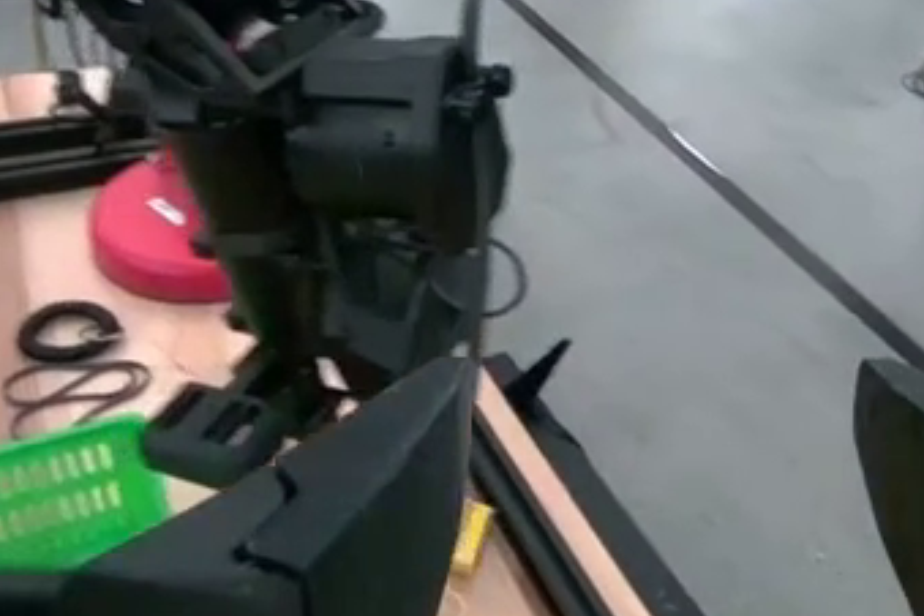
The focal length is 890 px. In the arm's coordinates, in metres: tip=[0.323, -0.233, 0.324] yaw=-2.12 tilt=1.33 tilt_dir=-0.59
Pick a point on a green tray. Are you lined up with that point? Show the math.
Green tray: pixel (31, 505)
Going straight down, the gripper lands: below the picture
Gap right in the picture ≈ -0.222 m
Gap up in the picture ≈ 0.190 m
Picture right, in the arm's axes = (cos(yaw), sin(yaw)) = (cos(-2.12), sin(-2.12)) = (-0.522, -0.853)
Picture up, in the arm's axes = (-sin(yaw), cos(yaw)) = (0.853, -0.522)
Move = gap right · picture right + gap up · picture up = -0.222 · (-0.522, -0.853) + 0.190 · (0.853, -0.522) = (0.278, 0.090) m
Goal = tip + move = (0.323, -0.233) + (0.278, 0.090) = (0.601, -0.143) m
Distance to move = √(0.278² + 0.090²) = 0.292 m
Lined up (within 0.02 m)? 0.292 ≥ 0.02, so no
